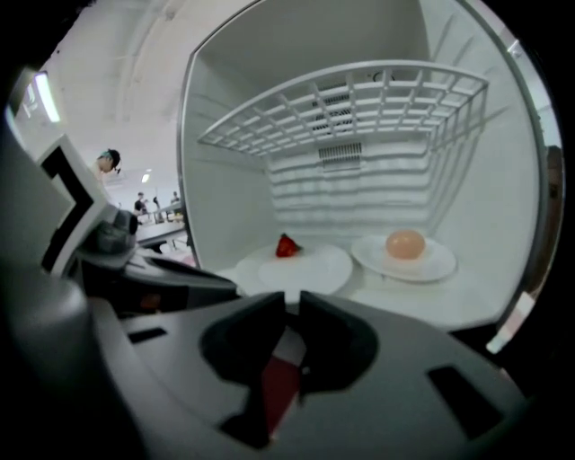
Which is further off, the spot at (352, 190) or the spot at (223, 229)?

It would be the spot at (352, 190).

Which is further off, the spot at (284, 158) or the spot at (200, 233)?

It would be the spot at (284, 158).

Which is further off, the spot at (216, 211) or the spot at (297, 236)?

It would be the spot at (297, 236).

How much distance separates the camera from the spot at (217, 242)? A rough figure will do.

Roughly 20 cm.

